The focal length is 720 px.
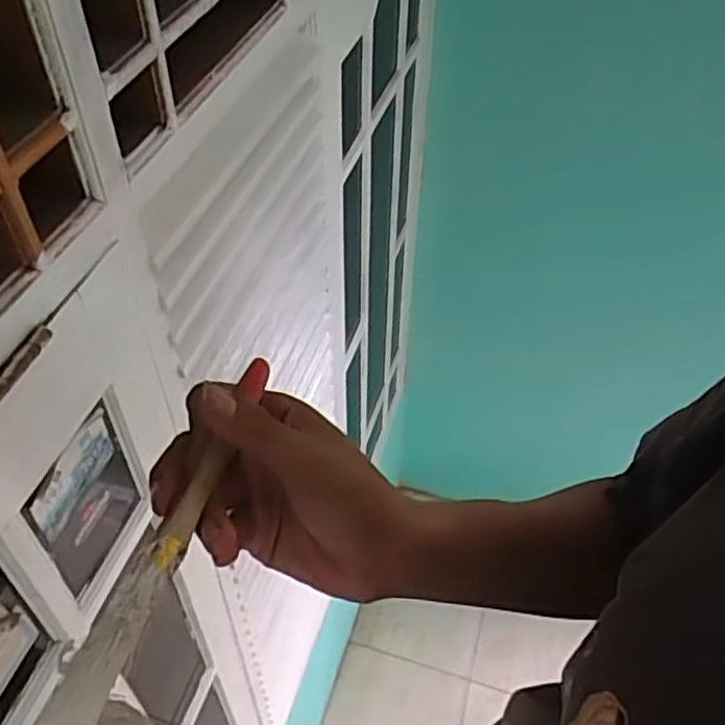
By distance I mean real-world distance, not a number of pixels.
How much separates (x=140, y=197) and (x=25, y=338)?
162 mm

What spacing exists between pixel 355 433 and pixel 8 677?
1.124 meters

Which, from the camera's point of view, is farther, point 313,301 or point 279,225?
point 313,301

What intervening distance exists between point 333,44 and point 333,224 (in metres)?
0.253

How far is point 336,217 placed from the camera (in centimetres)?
107.1

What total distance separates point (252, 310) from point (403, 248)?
849 mm

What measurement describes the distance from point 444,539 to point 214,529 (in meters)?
0.138

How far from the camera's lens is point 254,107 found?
86.0 centimetres

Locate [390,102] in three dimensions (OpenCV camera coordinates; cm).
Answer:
(4.7, -43.7, 120.7)

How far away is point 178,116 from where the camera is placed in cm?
60.5

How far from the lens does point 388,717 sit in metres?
2.096

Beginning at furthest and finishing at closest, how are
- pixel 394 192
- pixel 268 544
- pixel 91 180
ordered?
1. pixel 394 192
2. pixel 91 180
3. pixel 268 544

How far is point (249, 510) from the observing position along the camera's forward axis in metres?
0.337

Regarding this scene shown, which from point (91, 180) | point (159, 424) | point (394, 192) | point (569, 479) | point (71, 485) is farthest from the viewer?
point (569, 479)

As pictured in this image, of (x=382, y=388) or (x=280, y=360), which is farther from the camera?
(x=382, y=388)

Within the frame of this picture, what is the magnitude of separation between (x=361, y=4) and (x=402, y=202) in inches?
23.80

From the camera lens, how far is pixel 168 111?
58.8 centimetres

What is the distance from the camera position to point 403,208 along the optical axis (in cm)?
154.5

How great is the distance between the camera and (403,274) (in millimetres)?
1773

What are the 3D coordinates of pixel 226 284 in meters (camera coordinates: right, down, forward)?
(-0.147, -0.085, 0.775)

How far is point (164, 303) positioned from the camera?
2.094 feet

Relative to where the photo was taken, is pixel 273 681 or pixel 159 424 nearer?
pixel 159 424

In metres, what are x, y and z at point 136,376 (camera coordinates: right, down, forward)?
(-0.209, 0.012, 0.659)
